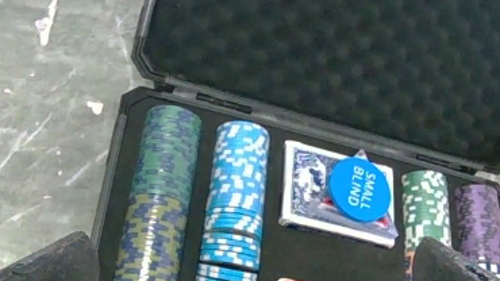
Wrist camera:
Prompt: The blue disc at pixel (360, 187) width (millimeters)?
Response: 49 mm

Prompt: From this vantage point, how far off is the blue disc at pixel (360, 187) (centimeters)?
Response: 42.2 cm

